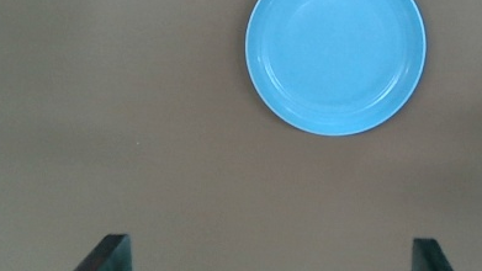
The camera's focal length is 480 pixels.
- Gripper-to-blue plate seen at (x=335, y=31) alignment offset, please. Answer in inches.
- Right: 1.8 in, up: 2.6 in
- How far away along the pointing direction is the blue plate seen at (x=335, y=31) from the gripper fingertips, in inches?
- About 15.2 in
